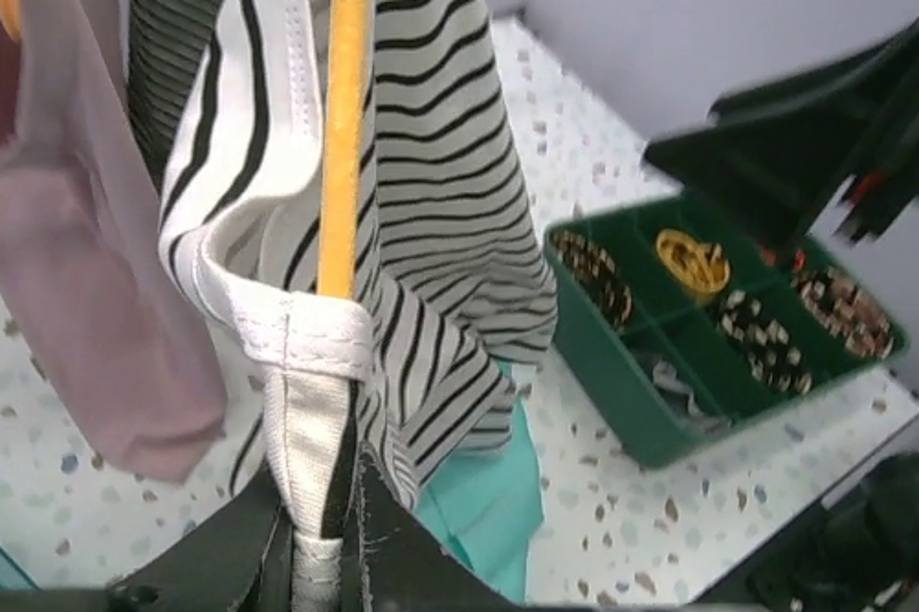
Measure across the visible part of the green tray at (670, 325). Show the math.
True size ≈ 23.2 cm
Edges: (646, 206), (753, 423)
Size in the image = sqrt((753 - 646)^2 + (423 - 206)^2) = 242 px
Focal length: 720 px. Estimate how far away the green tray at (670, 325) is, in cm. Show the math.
Depth = focal length * true size / size in the image = 720 * 23.2 / 242 = 69.0 cm
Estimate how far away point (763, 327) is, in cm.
66.2
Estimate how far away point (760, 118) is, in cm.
28.9
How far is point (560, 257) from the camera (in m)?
0.677
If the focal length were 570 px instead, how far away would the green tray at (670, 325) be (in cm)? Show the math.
Depth = focal length * true size / size in the image = 570 * 23.2 / 242 = 54.6 cm
